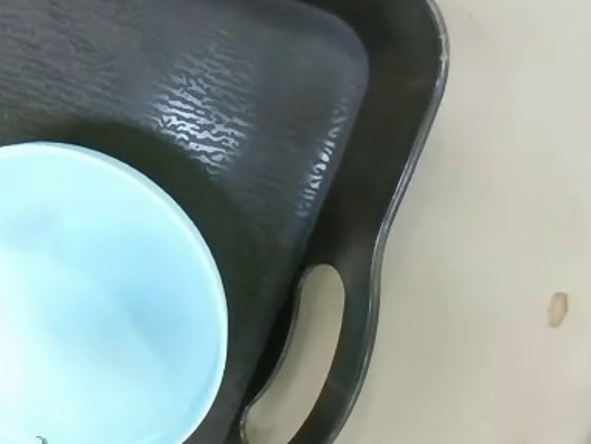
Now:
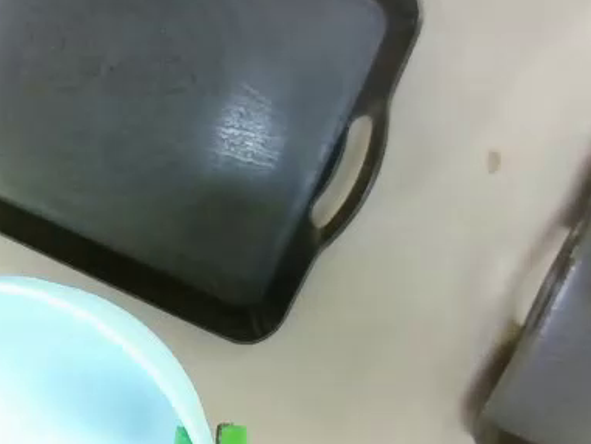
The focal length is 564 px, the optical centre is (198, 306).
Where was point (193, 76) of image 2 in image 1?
hidden
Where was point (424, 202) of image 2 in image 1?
[439, 386]
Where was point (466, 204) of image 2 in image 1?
[508, 378]
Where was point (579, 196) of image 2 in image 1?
out of view
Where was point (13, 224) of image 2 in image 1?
out of view
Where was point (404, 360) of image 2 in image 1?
out of view
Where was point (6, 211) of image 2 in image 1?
out of view
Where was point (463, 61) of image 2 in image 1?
[512, 131]
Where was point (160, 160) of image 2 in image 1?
out of view
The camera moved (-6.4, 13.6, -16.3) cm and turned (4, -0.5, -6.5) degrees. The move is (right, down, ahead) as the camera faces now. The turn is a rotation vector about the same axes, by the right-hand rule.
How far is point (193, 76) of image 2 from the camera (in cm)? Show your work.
In image 1: hidden, so can't triangulate
Depth ≈ 38.2 cm
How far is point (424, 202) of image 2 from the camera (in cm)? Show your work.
In image 1: (439, 386)
Lens distortion: too large to triangulate
Depth ≈ 38.2 cm
